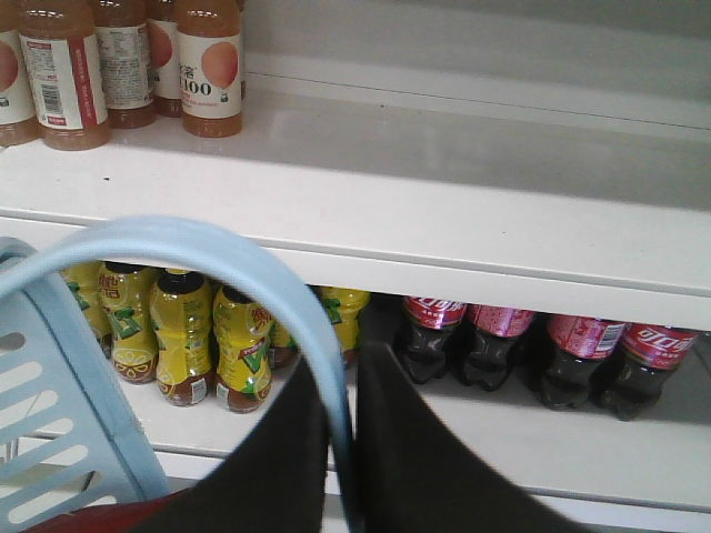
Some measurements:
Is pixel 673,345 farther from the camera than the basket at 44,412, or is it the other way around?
Pixel 673,345.
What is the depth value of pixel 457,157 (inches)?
~24.7 inches.
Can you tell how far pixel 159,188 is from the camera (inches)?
~19.5 inches.
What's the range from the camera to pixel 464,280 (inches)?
~17.4 inches.
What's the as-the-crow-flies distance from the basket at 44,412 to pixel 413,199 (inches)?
~15.9 inches.
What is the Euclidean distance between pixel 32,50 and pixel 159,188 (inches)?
~6.5 inches.
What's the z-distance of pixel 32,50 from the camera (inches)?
~19.2 inches.
